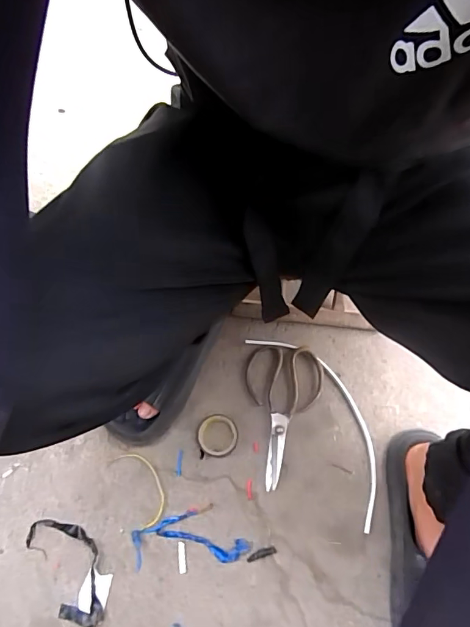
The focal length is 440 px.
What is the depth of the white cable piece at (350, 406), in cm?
64.3
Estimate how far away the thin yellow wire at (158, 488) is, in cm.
61.0
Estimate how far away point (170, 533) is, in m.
0.569
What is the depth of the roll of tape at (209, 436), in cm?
63.2
